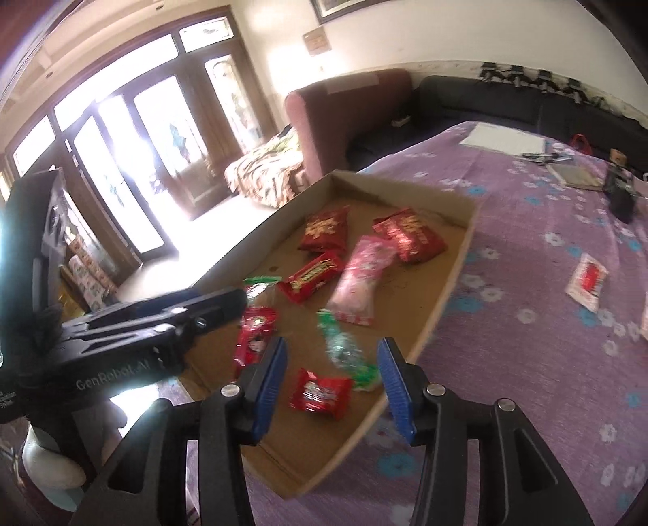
(1) For the cardboard box near 446,295 and the spot at pixel 254,69, whose distance to the camera is larger?
Solution: spot at pixel 254,69
(2) For the spot at pixel 299,161 and the spot at pixel 143,273, whose distance to the camera is larger?
Solution: spot at pixel 143,273
(3) For the spot at pixel 360,361 and the spot at pixel 278,244, whose distance to the camera is larger?
Solution: spot at pixel 278,244
